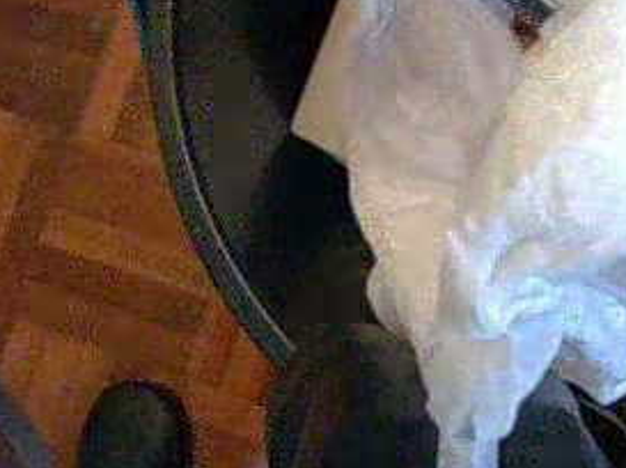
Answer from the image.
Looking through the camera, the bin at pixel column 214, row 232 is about 10.3 inches away.
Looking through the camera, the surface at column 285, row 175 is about 12.8 inches away.
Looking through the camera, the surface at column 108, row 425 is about 22.4 inches away.
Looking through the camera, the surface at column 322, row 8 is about 13.9 inches away.
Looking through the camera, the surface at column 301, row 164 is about 13.3 inches away.
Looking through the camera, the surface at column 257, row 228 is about 11.4 inches away.
